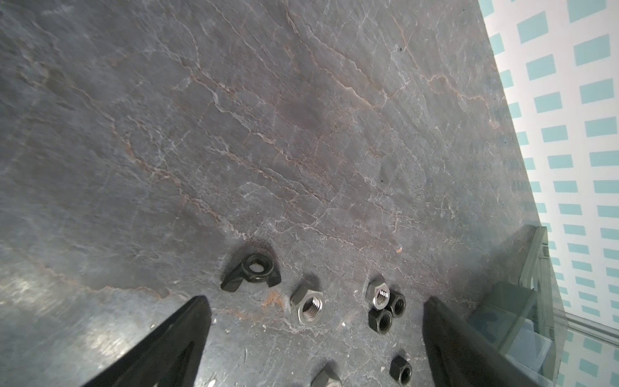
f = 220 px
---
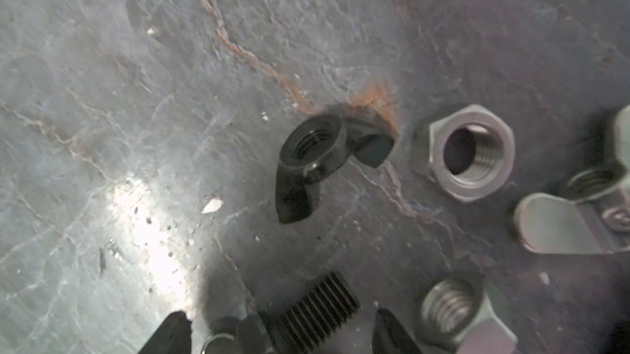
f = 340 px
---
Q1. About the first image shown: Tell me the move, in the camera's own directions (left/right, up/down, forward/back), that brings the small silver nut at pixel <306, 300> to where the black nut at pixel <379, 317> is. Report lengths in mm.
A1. right by 66, down by 35, forward by 42

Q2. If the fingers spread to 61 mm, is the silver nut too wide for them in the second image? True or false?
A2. False

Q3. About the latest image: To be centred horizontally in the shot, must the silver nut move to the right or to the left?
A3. left

